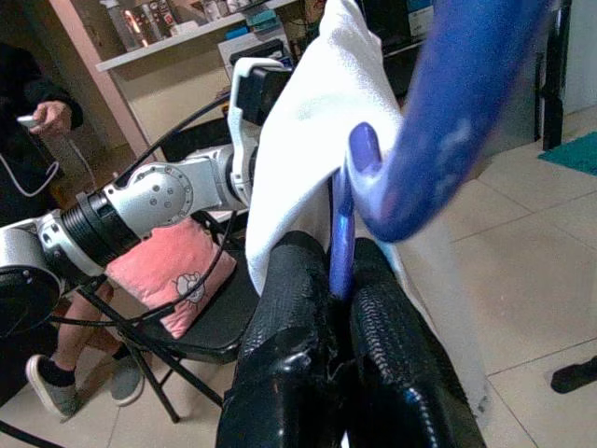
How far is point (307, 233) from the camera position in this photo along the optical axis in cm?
9.5

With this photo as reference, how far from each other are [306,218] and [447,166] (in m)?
0.043

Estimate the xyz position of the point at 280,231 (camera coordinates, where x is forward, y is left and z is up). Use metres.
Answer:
(0.095, 0.005, -0.003)

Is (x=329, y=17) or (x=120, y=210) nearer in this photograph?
(x=329, y=17)

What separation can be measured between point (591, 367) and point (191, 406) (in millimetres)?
1095

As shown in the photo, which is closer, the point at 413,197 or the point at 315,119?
the point at 413,197

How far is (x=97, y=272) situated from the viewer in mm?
322

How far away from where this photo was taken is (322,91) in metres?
0.127

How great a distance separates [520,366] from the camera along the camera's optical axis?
899 millimetres

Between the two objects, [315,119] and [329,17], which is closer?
[315,119]

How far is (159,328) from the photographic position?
0.956 meters

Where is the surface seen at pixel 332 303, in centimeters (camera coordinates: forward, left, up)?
(6.8, -0.6, -1.5)

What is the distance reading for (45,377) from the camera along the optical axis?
4.354 ft

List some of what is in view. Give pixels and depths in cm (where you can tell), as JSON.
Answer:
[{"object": "purple hanger", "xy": [439, 120]}, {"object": "person", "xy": [43, 120], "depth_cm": 91.6}]

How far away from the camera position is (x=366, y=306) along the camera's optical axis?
0.066m

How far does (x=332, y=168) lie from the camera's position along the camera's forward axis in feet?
0.312

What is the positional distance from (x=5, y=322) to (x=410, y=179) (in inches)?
13.20

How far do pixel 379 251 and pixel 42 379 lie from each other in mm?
1651
